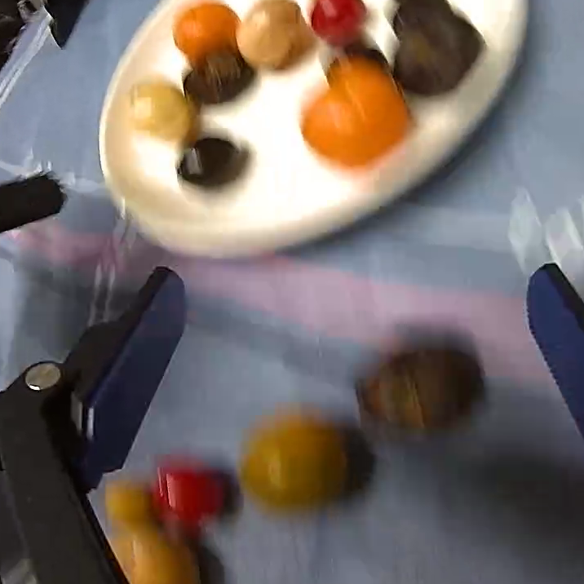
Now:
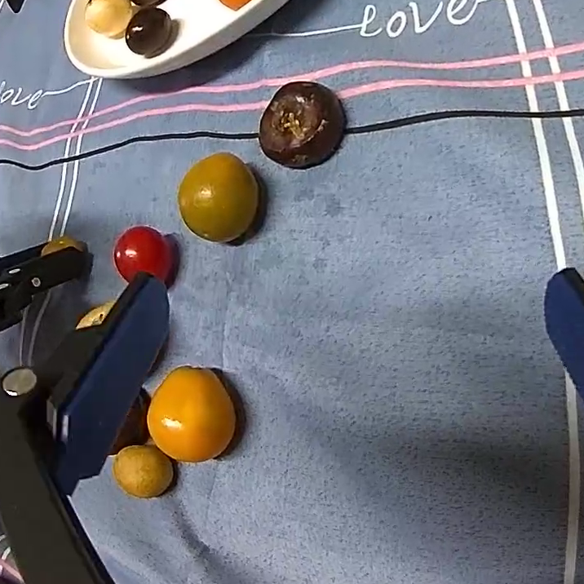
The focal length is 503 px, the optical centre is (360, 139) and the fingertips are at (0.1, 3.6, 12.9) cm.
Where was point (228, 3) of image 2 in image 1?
[323, 158]
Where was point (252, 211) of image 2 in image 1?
[340, 492]
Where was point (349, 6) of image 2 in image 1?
[497, 193]
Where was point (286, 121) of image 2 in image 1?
[399, 399]
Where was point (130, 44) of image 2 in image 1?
[181, 176]
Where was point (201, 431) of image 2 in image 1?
out of view
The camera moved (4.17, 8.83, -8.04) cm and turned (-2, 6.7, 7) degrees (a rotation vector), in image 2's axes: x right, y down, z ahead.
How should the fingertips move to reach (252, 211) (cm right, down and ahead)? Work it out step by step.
Match in image 1: (340, 492)
Lens distortion: too large to triangulate
Estimated depth: about 22.7 cm
Right of the camera: about -5.0 cm
Down from the camera: about 3.4 cm
Offset = (right, down, depth) - fingertips = (-5.0, 3.4, 22.7) - (0.1, 3.6, 12.9) = (-5.1, -0.2, 9.8) cm
If I closed now, would that point be between the fingertips? no
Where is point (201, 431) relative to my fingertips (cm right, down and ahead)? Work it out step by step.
Match in image 1: out of view, so can't triangulate
Estimated depth: about 16.8 cm
Right of the camera: about -6.3 cm
Down from the camera: about 11.6 cm
Offset = (right, down, depth) - fingertips = (-6.3, 11.6, 16.8) - (0.1, 3.6, 12.9) = (-6.4, 8.0, 3.9) cm
If I closed now, would that point be between the fingertips? no
